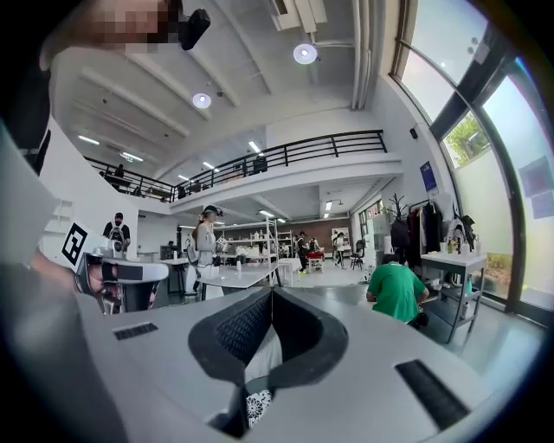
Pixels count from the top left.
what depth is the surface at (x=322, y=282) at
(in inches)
around 133.6 in

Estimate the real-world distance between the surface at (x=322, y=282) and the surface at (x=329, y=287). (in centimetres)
around 67.1 cm

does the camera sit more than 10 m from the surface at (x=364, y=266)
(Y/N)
N

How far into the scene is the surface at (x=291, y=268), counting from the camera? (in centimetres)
around 341.5 cm

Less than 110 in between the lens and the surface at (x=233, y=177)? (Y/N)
N

